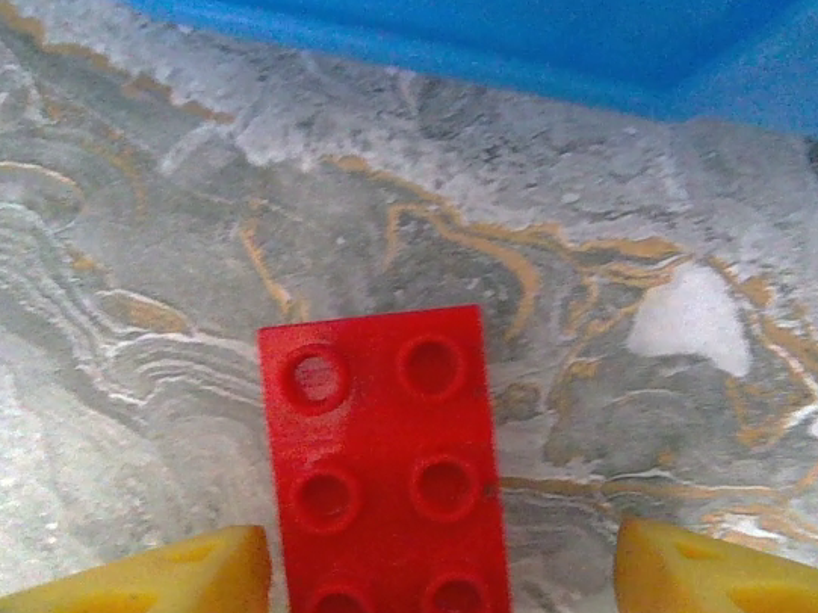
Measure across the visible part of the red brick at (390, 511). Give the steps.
True size ≈ 3.0 cm
Endpoints: (280, 524), (499, 499)
Size in the image = √((499 − 280)² + (524 − 499)²) = 220 px
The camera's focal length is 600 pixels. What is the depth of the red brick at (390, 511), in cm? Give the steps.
Distance from the camera = focal length × true size ÷ size in the image = 600 × 3.0 ÷ 220 = 8.2 cm
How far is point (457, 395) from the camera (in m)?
0.079
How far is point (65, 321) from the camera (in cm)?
10.1
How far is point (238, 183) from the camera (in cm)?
10.1
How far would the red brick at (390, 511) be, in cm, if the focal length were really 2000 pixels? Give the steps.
Distance from the camera = focal length × true size ÷ size in the image = 2000 × 3.0 ÷ 220 = 27.3 cm
